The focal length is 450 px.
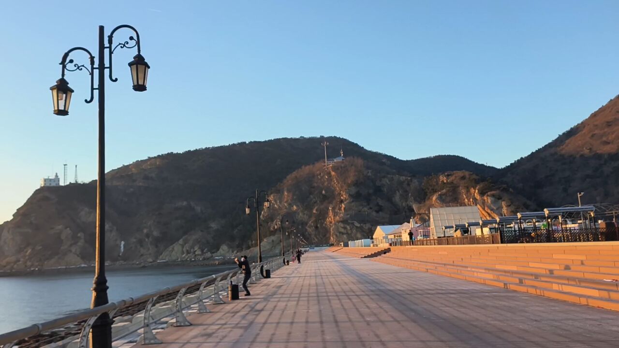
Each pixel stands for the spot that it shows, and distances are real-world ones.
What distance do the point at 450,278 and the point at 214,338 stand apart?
12.1 meters

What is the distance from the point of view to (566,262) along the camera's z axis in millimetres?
12859

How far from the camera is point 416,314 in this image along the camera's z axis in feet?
29.5

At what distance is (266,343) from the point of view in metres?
6.98

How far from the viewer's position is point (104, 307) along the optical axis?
605 centimetres

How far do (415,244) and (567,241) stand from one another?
58.2ft

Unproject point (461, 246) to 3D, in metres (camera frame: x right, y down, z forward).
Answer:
(7.54, 3.61, 22.38)

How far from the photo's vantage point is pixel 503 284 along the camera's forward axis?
12.9m

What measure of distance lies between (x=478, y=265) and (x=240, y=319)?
12580 mm

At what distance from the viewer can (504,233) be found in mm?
21094

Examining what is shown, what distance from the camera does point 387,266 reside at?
2858 centimetres

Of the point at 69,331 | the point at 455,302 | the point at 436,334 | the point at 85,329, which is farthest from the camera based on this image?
the point at 69,331

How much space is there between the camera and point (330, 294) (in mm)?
14039

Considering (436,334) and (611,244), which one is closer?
(436,334)

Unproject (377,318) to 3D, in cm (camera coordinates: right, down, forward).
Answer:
(132, 281, 877)

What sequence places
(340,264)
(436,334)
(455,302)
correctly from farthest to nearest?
(340,264) → (455,302) → (436,334)

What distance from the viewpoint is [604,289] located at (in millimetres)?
8961

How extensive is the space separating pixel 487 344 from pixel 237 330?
14.5 ft

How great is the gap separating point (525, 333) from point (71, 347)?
21.0 ft

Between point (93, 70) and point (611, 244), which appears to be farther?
point (611, 244)

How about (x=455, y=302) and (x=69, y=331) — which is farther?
(x=69, y=331)

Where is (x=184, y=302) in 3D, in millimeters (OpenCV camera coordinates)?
(-3015, 3108, 10891)

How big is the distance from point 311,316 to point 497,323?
3.77 meters
